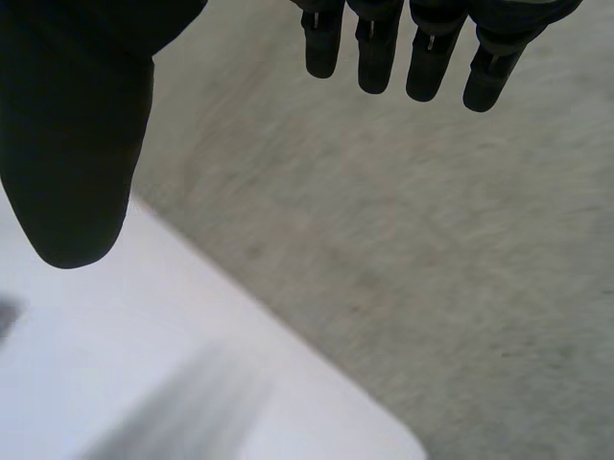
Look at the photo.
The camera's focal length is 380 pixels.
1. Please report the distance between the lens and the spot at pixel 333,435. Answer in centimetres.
Roughly 49.4cm.
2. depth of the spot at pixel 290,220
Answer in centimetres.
Roughly 65.7cm.
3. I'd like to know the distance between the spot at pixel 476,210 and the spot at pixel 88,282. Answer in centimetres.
Roughly 55.3cm.
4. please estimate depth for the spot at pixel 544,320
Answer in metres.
Roughly 0.593m.
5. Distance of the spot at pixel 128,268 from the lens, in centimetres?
Roughly 50.5cm.
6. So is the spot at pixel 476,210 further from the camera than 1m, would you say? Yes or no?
No.
